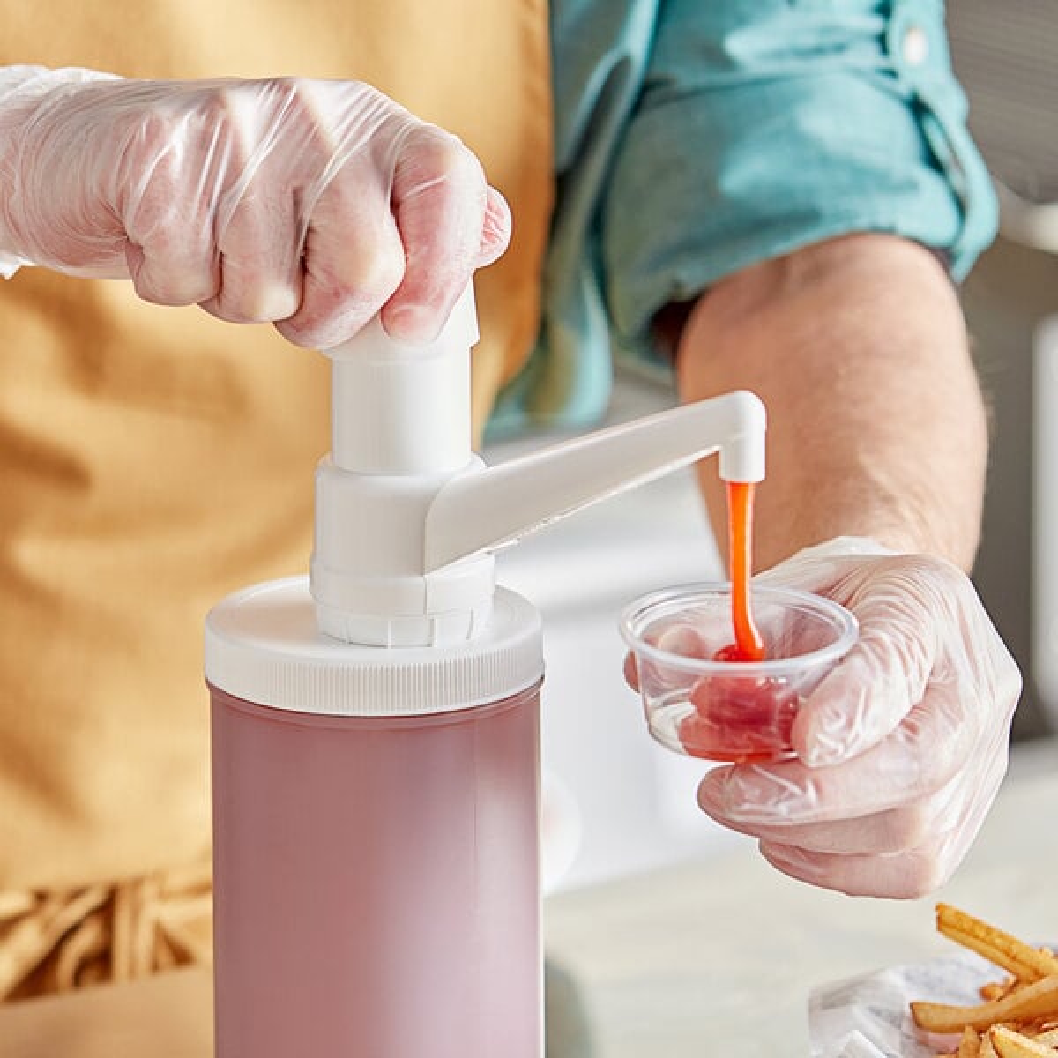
[request] How wide do my fingers need to spread to hold the condiment pump at x=402, y=720 in mm? Roughly is fine. Say it as you would aloud.
[reply] one hundred two millimetres
[request] How wide do my fingers need to spread to hold the clear portion cup at x=729, y=686 in mm? Roughly is fine. Say it as you would aloud.
[reply] sixty-six millimetres
[request] How wide do my fingers need to spread to hold the pump spout at x=589, y=473 in mm? Roughly is fine. Say it as you would aloud.
[reply] nineteen millimetres
[request] What depth would a depth sensor at the camera report for the clear portion cup at x=729, y=686 in mm? Roughly is fine. Say it as you would aloud.
[reply] nine hundred eleven millimetres
[request] what length is the pump spout at x=589, y=473
[mm] Roughly is fine. Say it as you would aloud.
[reply] one hundred six millimetres
